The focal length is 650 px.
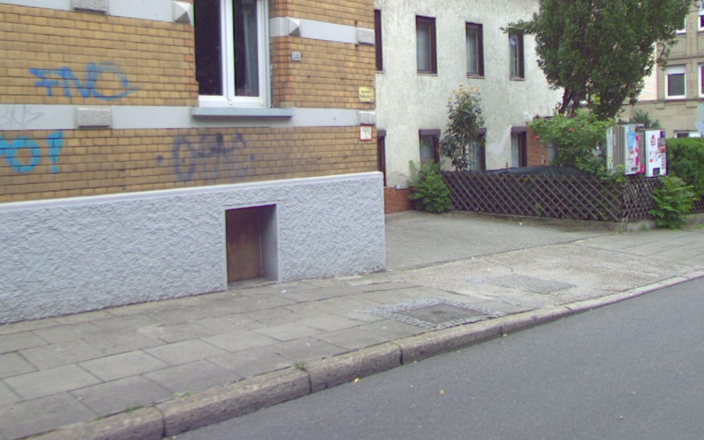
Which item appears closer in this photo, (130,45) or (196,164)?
(130,45)

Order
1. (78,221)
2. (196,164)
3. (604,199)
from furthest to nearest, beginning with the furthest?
(604,199)
(196,164)
(78,221)

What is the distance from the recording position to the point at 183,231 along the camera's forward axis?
6.73 meters

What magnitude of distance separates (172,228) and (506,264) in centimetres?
515

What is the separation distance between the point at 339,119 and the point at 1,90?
4.23m

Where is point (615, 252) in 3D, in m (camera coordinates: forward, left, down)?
(11.13, -4.28, 0.49)

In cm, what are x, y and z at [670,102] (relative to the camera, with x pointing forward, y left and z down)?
(3421, -1615, -584)

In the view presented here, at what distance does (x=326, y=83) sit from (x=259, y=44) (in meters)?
1.01

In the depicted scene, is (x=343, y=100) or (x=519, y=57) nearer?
(x=343, y=100)

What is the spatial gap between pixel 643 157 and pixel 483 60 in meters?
6.54

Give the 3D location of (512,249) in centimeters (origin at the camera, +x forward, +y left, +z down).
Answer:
(1107, -263, 45)

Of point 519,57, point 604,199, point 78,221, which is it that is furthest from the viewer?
point 519,57

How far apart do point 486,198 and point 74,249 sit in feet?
40.1

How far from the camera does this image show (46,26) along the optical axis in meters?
5.57

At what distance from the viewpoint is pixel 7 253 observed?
5447 millimetres

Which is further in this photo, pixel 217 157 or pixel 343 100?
pixel 343 100

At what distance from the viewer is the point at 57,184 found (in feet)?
19.0

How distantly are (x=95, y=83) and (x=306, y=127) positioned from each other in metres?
2.80

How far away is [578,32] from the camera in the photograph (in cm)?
1583

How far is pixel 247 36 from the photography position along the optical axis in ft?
25.8

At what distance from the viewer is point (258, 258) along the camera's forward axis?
7.91m

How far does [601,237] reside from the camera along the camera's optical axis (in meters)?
12.8

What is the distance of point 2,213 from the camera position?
538 centimetres
